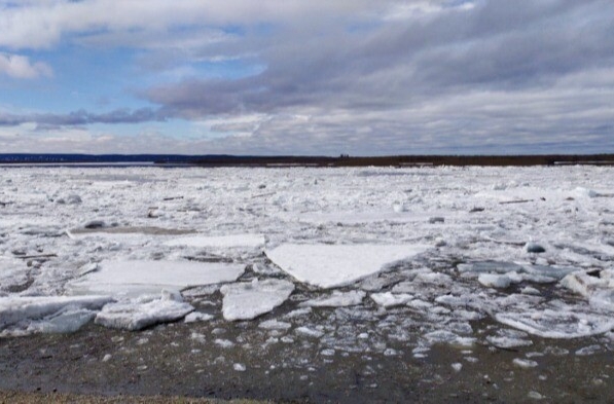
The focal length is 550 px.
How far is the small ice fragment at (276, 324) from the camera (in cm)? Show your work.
Opposite edges: (259, 324), (291, 324)
True span ≈ 20.3 cm
Span in the image = 291 - 259 = 32 px
Depth = focal length * true span / span in the image = 550 * 20.3 / 32 = 348.9 cm
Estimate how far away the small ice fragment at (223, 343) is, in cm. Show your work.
Opposite edges: (213, 342), (233, 344)
True span ≈ 11.6 cm
Span in the image = sqrt((233 - 213)^2 + (344 - 342)^2) = 20 px
Depth = focal length * true span / span in the image = 550 * 11.6 / 20 = 319.0 cm
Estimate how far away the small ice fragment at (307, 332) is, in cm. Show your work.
Opposite edges: (295, 328), (322, 335)
True span ≈ 17.2 cm
Span in the image = sqrt((322 - 295)^2 + (335 - 328)^2) = 28 px
Depth = focal length * true span / span in the image = 550 * 17.2 / 28 = 337.9 cm
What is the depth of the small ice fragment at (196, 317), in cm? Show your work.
Opposite edges: (183, 319), (214, 316)
True span ≈ 20.2 cm
Span in the image = sqrt((214 - 183)^2 + (319 - 316)^2) = 31 px
Depth = focal length * true span / span in the image = 550 * 20.2 / 31 = 358.4 cm
